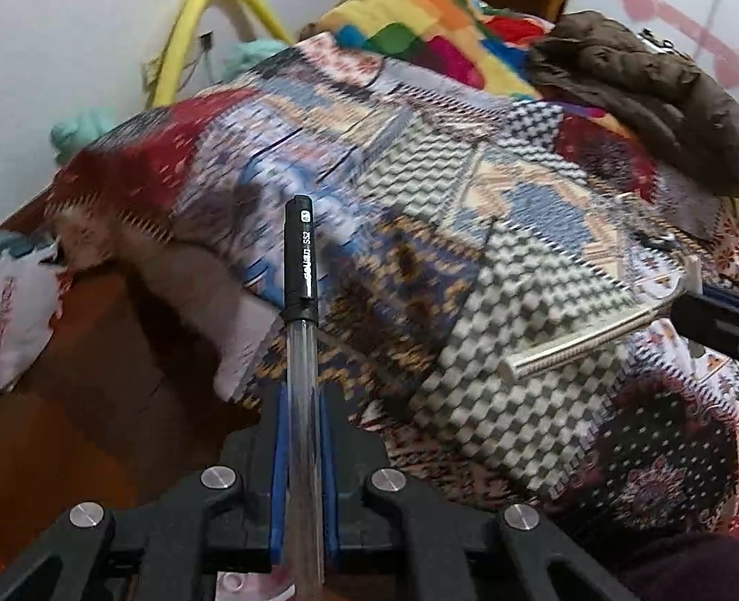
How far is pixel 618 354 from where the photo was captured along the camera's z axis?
1.260ft

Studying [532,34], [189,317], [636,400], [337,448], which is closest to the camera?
[337,448]

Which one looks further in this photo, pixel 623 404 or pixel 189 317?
pixel 189 317

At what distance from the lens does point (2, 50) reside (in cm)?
54.1

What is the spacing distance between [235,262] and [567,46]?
0.807 meters

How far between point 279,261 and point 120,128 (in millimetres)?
272

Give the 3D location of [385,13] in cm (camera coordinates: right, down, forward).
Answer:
(5.4, -59.4, 75.1)

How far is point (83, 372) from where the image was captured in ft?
2.294

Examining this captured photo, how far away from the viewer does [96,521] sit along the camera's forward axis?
5.2cm

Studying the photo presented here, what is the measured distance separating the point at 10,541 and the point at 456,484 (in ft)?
2.445

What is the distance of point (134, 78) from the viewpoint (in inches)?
37.79

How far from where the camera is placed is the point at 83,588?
4.0 cm

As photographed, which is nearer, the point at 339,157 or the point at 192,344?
the point at 339,157

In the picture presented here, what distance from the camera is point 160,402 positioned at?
27.95 inches

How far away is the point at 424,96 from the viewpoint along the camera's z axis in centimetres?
73.2

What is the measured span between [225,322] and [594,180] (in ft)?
1.842

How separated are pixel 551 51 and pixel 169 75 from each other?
0.991 metres

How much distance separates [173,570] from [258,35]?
5.619 feet

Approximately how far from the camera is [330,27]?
75.3 cm

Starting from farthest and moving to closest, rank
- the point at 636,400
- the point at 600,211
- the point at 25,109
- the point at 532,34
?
1. the point at 532,34
2. the point at 25,109
3. the point at 600,211
4. the point at 636,400

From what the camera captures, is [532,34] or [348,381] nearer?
[348,381]

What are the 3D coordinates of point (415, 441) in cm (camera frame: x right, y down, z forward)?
(5.1, 14.5, 42.6)

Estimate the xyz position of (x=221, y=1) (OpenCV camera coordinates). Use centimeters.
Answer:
(-44.5, -98.0, 108.4)
